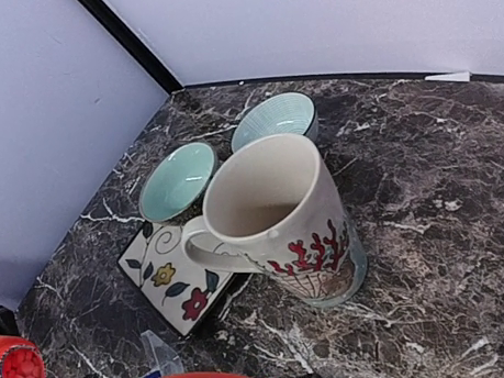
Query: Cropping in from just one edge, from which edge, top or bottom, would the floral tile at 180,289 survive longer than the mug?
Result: top
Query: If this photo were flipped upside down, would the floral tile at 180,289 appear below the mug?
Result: no
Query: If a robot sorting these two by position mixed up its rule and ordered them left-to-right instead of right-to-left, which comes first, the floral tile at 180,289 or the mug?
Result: the floral tile
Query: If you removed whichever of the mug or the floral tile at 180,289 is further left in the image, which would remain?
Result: the mug
